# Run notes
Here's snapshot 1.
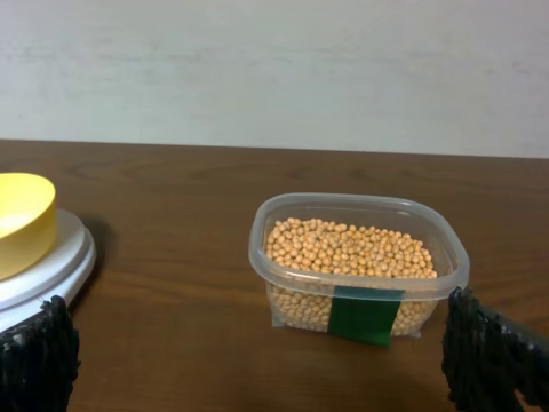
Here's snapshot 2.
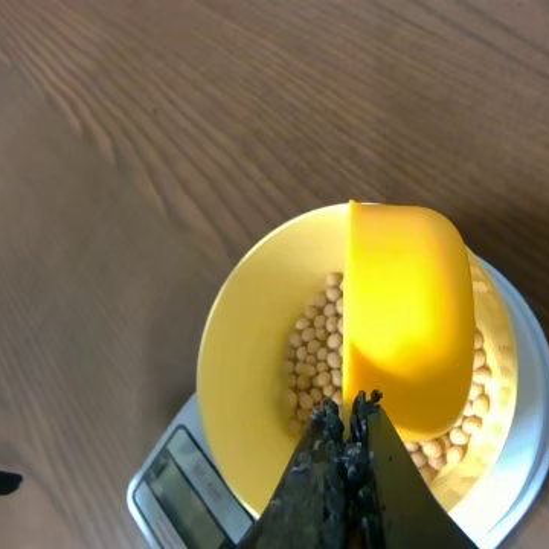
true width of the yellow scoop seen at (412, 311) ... 3.1 cm
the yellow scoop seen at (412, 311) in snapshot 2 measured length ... 5.8 cm
